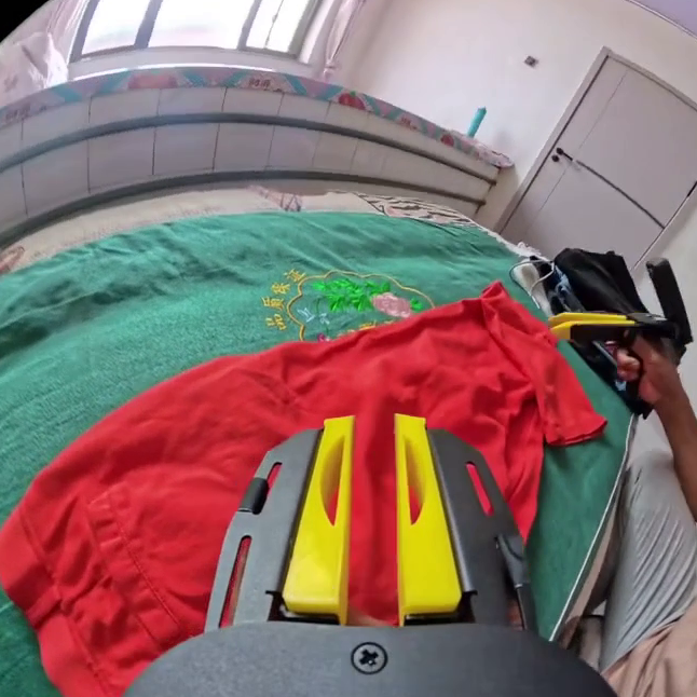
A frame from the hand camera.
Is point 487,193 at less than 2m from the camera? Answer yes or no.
No.
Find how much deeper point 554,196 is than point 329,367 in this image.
~2.31m.
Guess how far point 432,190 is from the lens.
~2.77m.
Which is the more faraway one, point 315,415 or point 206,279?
Point 206,279.
